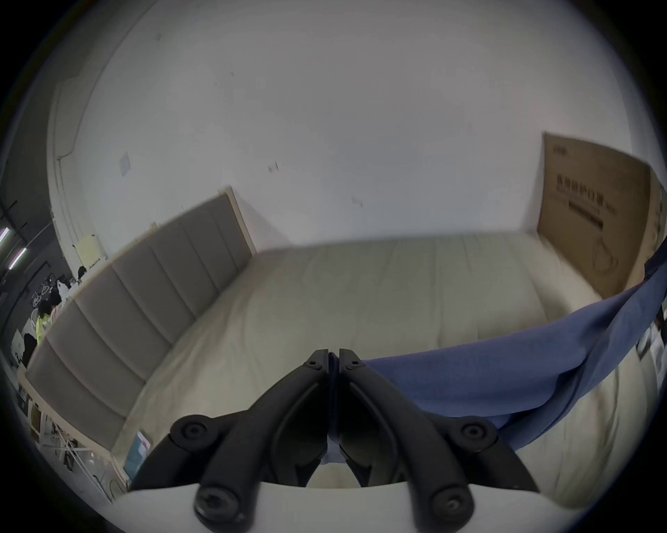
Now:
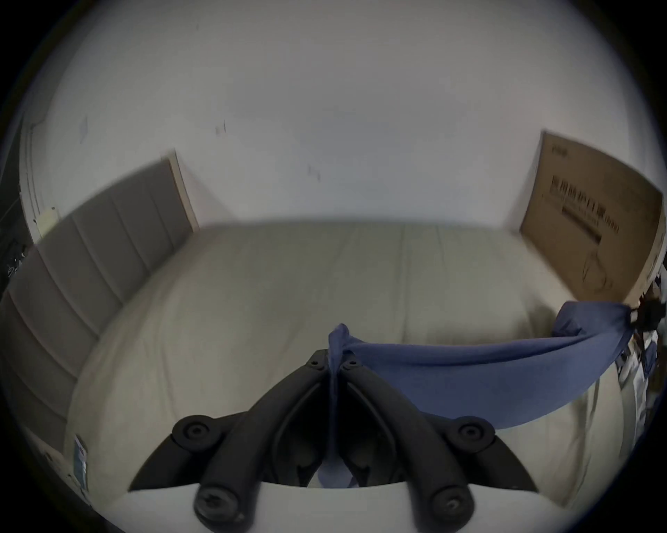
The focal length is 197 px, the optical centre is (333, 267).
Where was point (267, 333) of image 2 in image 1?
[342, 326]
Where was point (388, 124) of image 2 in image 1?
[413, 155]
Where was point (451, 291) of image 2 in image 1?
[476, 287]
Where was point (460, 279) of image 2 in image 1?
[483, 278]
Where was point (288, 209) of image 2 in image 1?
[337, 233]
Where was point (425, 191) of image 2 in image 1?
[450, 208]
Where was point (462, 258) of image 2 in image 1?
[485, 261]
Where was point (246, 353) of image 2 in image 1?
[328, 341]
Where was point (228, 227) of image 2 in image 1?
[286, 251]
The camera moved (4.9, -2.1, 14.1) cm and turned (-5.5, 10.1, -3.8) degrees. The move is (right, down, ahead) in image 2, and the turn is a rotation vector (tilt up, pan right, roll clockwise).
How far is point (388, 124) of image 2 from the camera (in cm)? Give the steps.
Match in image 1: (413, 155)
Lens distortion: too large to triangulate
Estimated depth ≈ 50.3 cm
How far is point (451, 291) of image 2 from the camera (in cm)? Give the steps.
Match in image 1: (476, 287)
Lens distortion: too large to triangulate
Estimated depth ≈ 38.5 cm
